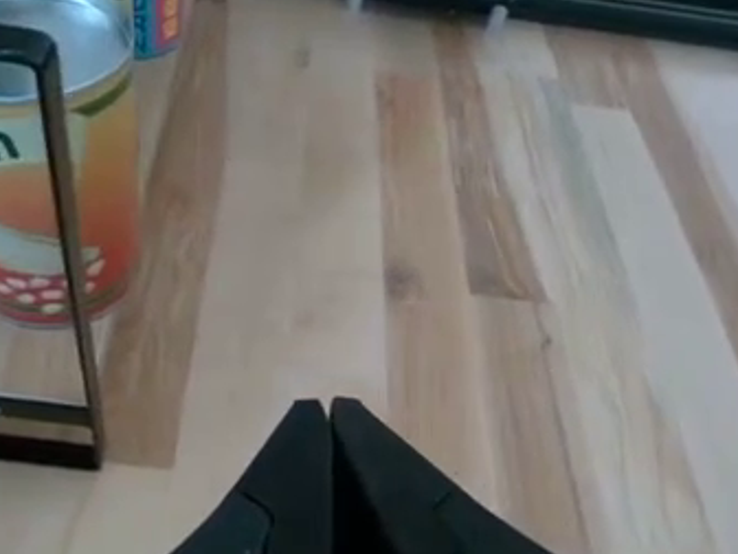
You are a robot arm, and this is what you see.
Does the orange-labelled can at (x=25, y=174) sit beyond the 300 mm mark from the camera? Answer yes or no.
no
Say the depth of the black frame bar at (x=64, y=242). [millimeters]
In this image, the depth of the black frame bar at (x=64, y=242) is roughly 165 mm.
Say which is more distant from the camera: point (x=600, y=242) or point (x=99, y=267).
Of point (x=600, y=242) and point (x=99, y=267), the one with the larger depth is point (x=600, y=242).
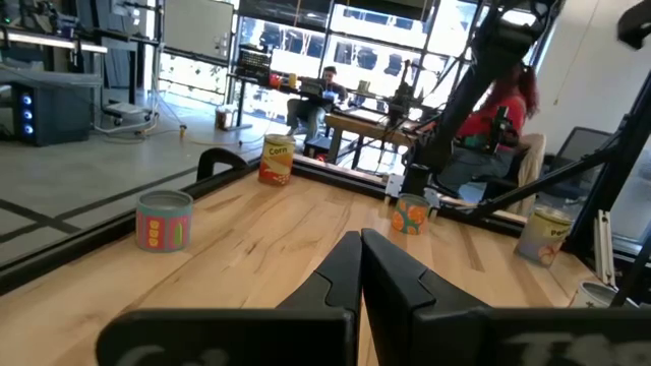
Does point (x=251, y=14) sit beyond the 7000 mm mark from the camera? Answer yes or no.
no
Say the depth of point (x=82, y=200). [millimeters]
In this image, the depth of point (x=82, y=200) is roughly 2049 mm.
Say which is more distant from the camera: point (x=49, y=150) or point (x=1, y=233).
Of point (x=49, y=150) and point (x=1, y=233), the one with the larger depth is point (x=49, y=150).
